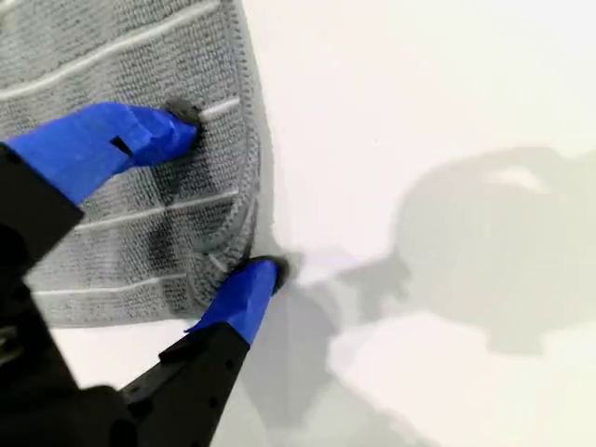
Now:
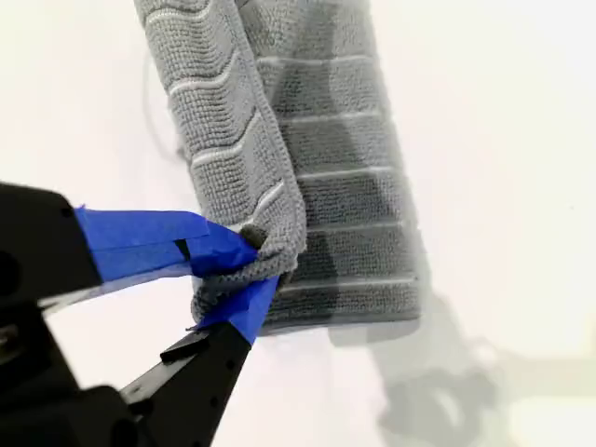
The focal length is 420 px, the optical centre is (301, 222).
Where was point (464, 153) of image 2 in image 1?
out of view
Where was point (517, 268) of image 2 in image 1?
[490, 113]
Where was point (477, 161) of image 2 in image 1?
out of view
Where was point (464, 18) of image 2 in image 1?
out of view
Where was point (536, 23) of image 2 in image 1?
out of view
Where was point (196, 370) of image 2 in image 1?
on the gripper
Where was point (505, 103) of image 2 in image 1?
out of view
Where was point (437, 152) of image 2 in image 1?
out of view
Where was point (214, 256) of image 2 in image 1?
on the gripper
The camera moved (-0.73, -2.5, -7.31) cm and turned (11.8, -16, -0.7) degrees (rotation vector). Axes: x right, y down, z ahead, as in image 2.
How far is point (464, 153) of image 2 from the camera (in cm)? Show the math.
In image 1: out of view, so can't triangulate
Depth by eye: about 17.6 cm
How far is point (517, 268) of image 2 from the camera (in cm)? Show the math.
In image 1: (490, 113)
Lens distortion: small
Without the rotation = (490, 113) rotated by (-11.8, 16, 0.7) degrees = (647, 194)
Disparity in x = 647 - 517 = 130 px
Pixels from centre = 647 - 301 = 346 px
Depth = (focal length * move right - pixels from centre * move ahead) / disparity = (420 * (-0.73) - 346 * (-7.31)) / 130 = (-306.6 - (-2529.26)) / 130 = 2222.66 / 130 = 17.1 cm
